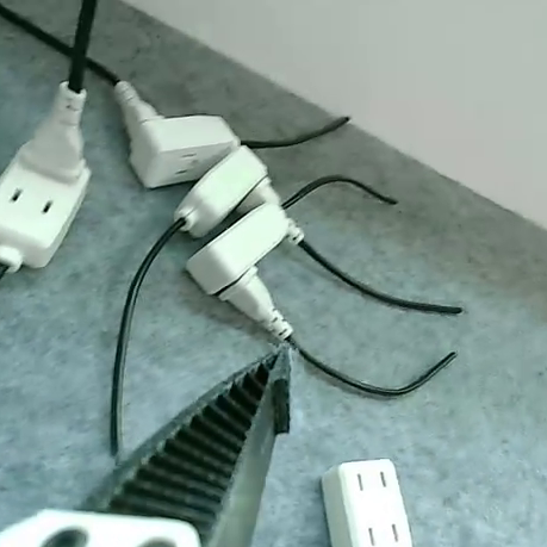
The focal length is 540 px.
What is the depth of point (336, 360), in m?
0.288
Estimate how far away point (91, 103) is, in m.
0.294
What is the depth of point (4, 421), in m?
0.195
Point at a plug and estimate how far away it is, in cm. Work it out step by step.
Pixel: (173, 149)
Edge pixels: (130, 137), (219, 117)
Size in pixels = sqrt((219 - 130)^2 + (137 - 117)^2) = 91 px
True size: about 4.9 cm
Distance = focal length * true size / size in pixels = 540 * 4.9 / 91 = 29.1 cm
